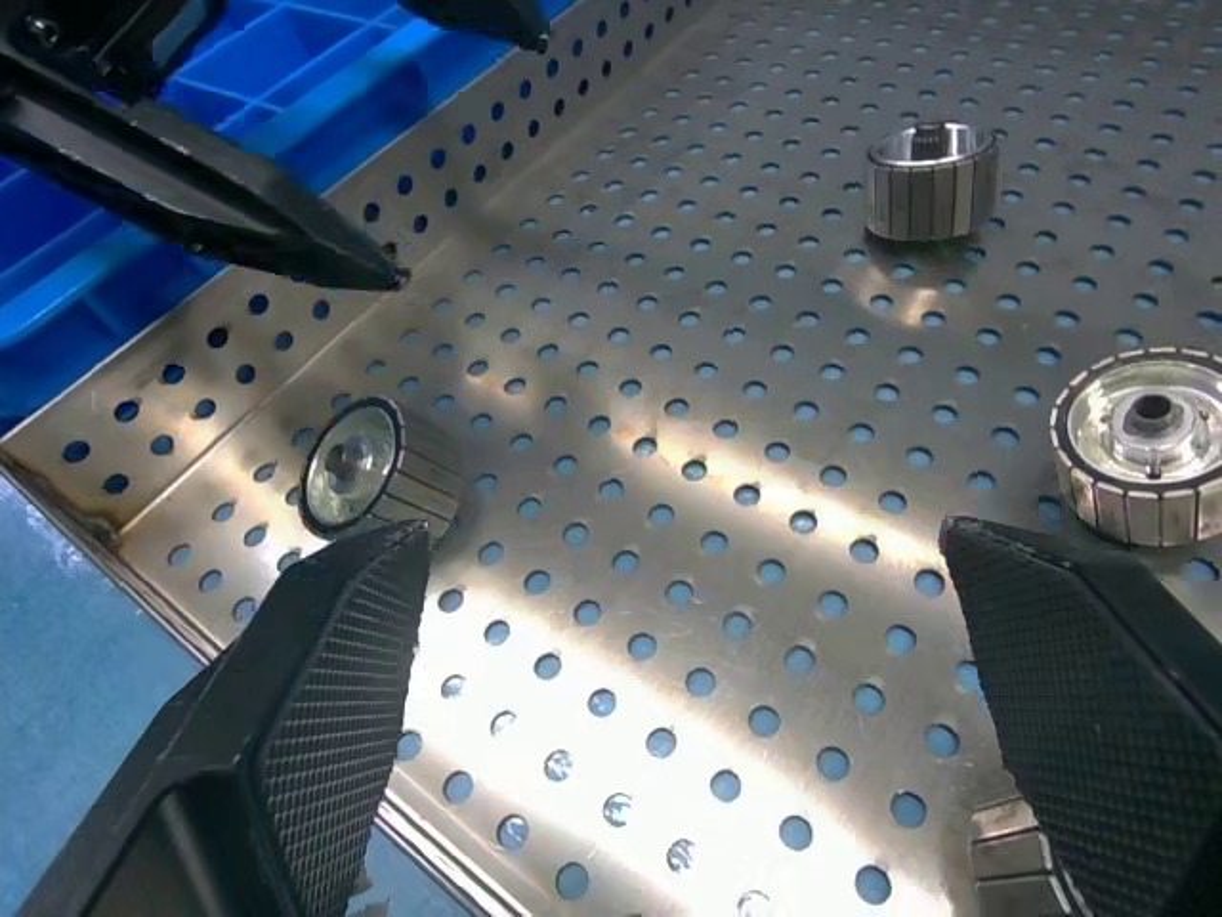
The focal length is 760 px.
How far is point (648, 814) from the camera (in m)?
0.157
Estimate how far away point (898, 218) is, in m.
0.231
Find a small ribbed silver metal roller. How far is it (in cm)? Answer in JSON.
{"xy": [930, 172], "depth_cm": 21.8}
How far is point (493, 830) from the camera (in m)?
0.159
